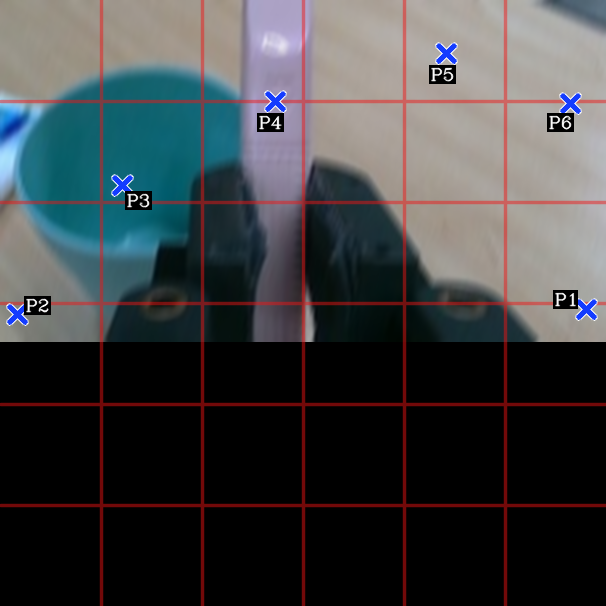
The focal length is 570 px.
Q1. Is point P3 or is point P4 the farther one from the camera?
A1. point P3

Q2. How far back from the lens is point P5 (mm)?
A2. 398

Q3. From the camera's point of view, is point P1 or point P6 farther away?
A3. point P6

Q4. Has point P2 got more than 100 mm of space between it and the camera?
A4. yes

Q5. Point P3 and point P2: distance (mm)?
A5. 81

